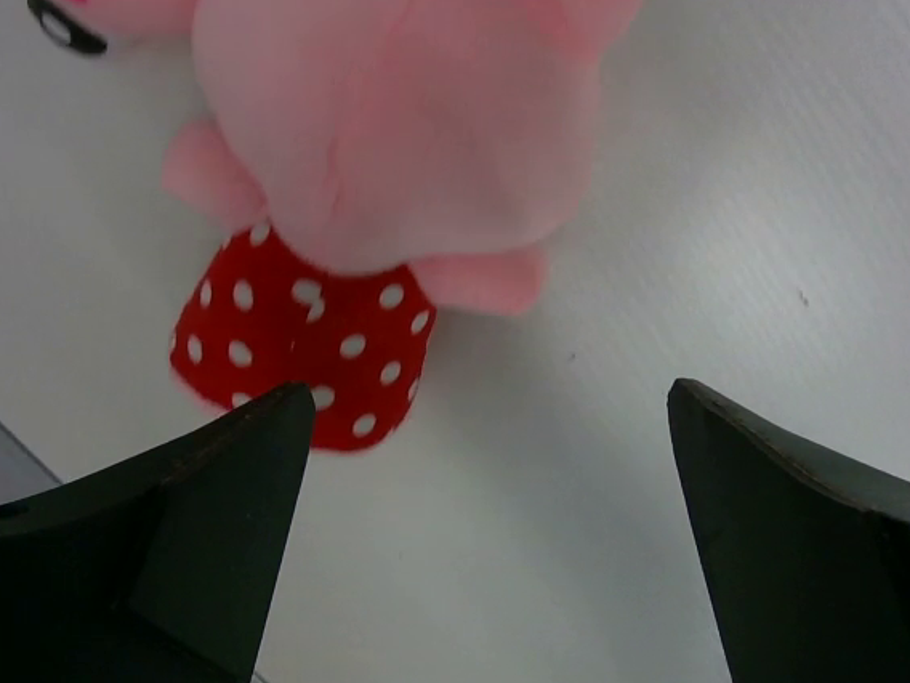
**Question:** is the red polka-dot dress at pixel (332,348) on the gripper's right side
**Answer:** No

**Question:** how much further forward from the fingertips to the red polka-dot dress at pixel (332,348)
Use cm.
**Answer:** 3.2

